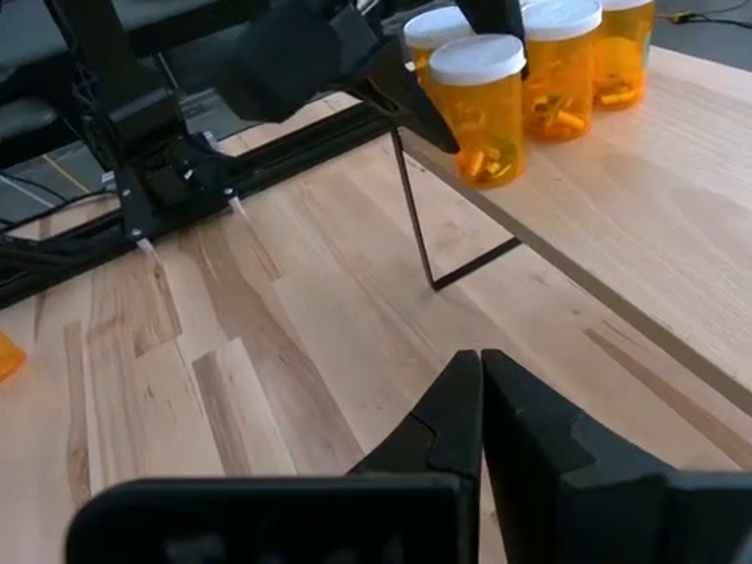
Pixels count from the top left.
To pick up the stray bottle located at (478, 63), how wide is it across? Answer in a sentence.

To fit around the stray bottle located at (478, 63), the fingers should spread 3.8 centimeters.

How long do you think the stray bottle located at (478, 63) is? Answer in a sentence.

Taking its longest dimension, the stray bottle located at (478, 63) measures about 7.3 centimeters.

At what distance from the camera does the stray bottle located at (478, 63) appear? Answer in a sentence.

The range from the camera to the stray bottle located at (478, 63) is 22.4 centimeters.

